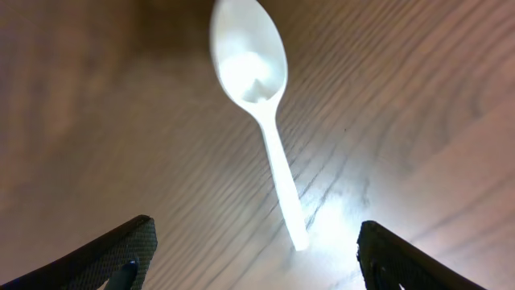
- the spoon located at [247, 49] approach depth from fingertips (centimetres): 7.6
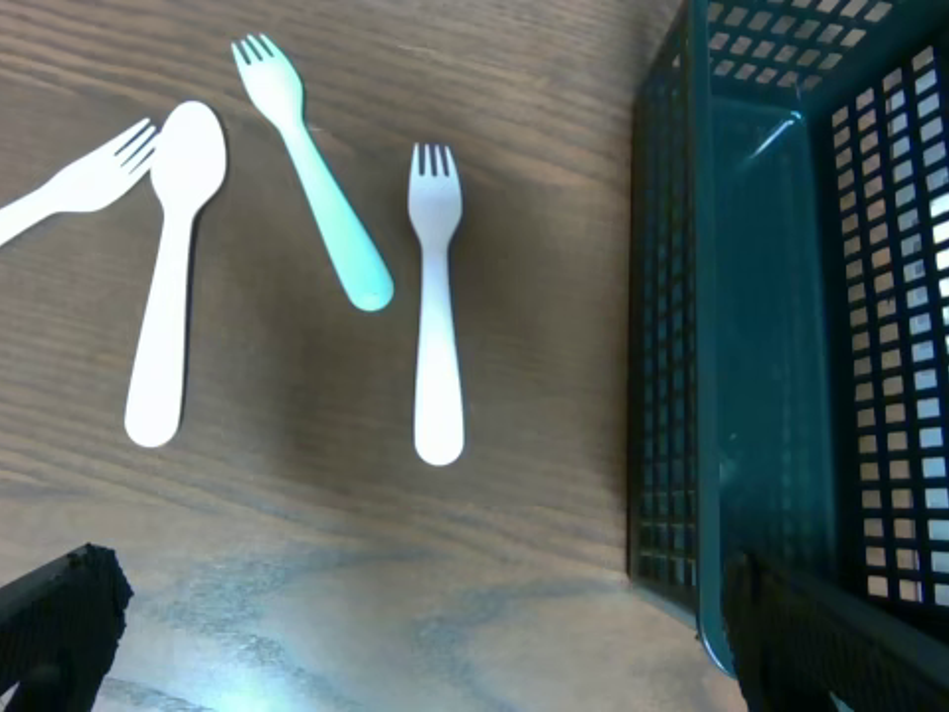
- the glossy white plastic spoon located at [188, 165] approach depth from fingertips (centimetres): 24.1
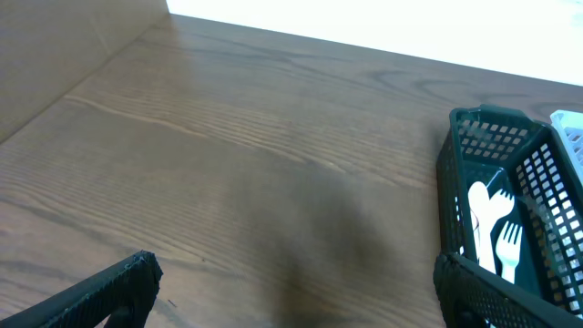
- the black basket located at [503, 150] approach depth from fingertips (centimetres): 30.8
